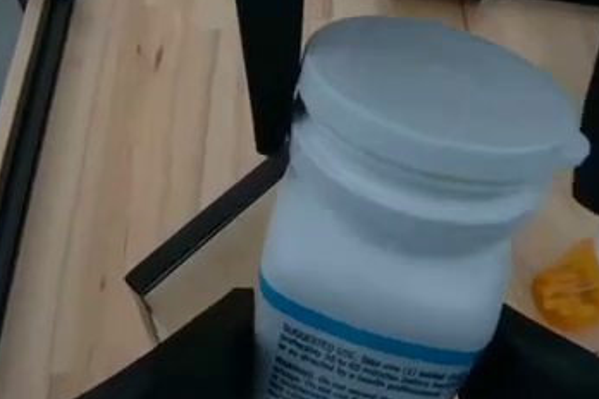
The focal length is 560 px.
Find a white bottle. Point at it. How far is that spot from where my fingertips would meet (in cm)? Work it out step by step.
Where the fingertips would meet: pixel (360, 319), depth ≈ 11.0 cm
White bottle: pixel (436, 136), depth ≈ 6.5 cm
Forward = object depth - fingertip depth = 6.5 - 11.0 = -4.5 cm
Right of the fingertips ≈ 0.5 cm
Down from the fingertips ≈ -2.9 cm
Total distance = sqrt(forward^2 + right^2 + down^2) = sqrt((-4.5)^2 + 0.5^2 + (-2.9)^2) = 5.4 cm
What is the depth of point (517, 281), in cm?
30.5
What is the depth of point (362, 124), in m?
0.07
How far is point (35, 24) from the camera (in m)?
0.48
